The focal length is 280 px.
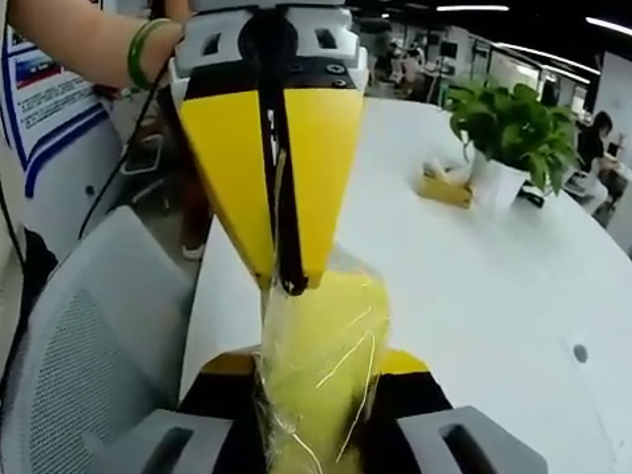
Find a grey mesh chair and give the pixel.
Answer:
[88, 363]

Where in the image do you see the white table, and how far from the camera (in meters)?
(513, 310), 0.371 meters

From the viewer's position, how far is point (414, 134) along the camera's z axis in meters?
1.03

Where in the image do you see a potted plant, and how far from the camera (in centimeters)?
(506, 124), 45.3 centimeters

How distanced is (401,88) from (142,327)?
5546mm

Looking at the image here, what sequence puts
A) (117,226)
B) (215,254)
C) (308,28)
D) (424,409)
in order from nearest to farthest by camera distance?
(424,409)
(308,28)
(117,226)
(215,254)

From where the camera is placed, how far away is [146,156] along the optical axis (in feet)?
5.42

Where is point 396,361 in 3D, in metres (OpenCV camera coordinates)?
(0.028, 0.044, 0.088)

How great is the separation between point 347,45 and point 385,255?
1.333ft

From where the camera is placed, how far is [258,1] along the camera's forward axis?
0.321ft

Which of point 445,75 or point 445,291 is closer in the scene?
point 445,291

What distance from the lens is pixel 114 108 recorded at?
1634mm

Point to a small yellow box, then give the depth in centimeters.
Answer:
(446, 186), 58.8 centimeters

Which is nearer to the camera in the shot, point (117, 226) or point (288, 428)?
point (288, 428)

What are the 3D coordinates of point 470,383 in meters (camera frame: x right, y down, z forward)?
(0.197, 0.189, 0.284)

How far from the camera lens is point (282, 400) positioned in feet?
0.24

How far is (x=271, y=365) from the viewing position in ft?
0.24

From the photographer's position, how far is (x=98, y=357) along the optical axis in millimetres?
206

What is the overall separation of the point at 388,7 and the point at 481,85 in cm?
565.2

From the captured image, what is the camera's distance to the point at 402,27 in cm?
429.4

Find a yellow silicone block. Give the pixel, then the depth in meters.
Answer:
(320,376), 0.075 meters

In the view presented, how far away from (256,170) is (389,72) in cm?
572.4
